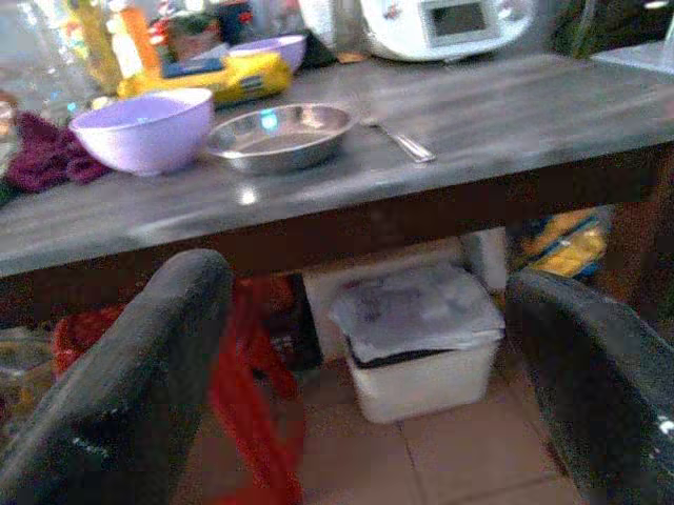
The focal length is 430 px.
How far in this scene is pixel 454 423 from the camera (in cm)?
91.8

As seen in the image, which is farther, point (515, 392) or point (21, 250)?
point (515, 392)

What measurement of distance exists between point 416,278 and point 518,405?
0.363 metres

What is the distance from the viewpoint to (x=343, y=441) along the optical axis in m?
0.926

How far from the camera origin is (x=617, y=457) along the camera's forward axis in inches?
2.51

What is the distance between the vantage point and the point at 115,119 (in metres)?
0.460

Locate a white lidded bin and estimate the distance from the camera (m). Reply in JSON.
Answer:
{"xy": [421, 337], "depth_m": 0.805}

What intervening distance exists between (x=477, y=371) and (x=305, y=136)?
0.685 meters

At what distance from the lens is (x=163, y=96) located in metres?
0.463

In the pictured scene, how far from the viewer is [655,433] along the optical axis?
57 mm

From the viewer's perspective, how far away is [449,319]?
0.825 metres

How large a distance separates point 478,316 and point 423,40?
50.5 cm

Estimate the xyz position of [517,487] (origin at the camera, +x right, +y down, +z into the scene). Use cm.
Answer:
(34.3, 45.4, 80.2)

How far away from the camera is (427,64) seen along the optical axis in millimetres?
605

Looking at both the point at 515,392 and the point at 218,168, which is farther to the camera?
the point at 515,392

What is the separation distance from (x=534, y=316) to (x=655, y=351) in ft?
0.087

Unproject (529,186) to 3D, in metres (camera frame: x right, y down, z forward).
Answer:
(0.164, -0.055, 0.361)

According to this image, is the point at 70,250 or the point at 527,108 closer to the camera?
the point at 70,250
